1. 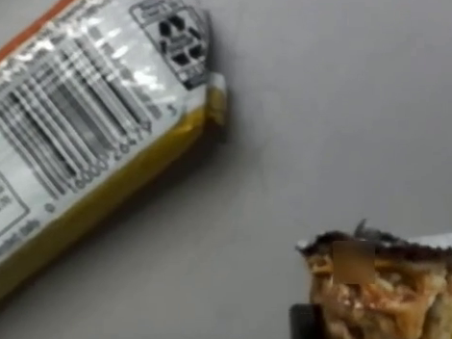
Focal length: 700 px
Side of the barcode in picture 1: left.
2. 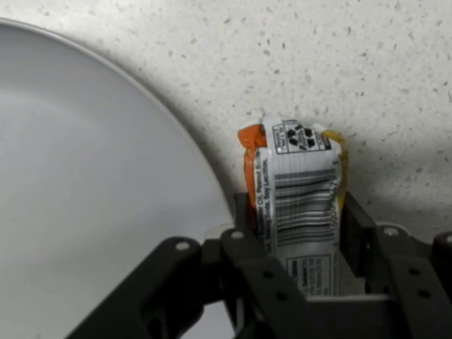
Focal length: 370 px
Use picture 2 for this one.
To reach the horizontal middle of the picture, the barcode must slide left.
